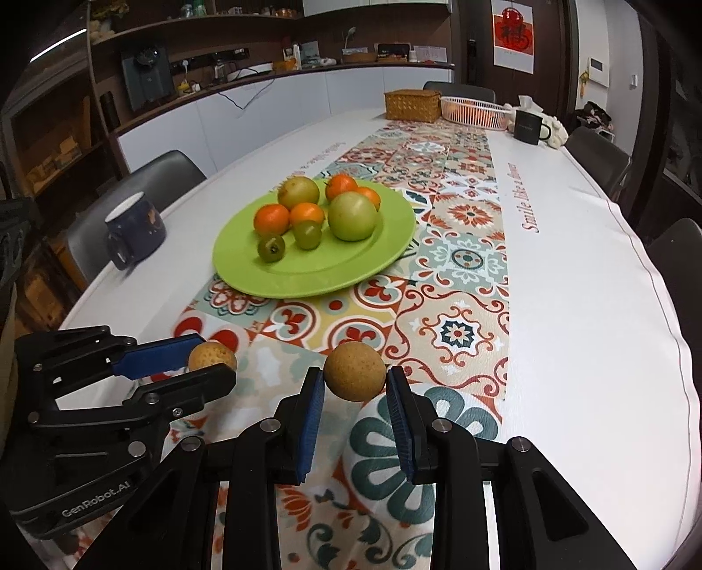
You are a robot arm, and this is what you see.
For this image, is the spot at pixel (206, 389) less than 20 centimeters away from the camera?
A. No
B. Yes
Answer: B
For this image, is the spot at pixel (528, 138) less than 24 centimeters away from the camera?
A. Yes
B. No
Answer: B
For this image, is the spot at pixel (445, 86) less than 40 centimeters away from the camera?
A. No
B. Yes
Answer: A
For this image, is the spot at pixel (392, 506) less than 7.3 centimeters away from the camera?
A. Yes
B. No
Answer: B
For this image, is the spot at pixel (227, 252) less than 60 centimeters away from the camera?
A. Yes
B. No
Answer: A
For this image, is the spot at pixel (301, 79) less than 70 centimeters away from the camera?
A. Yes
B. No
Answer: B
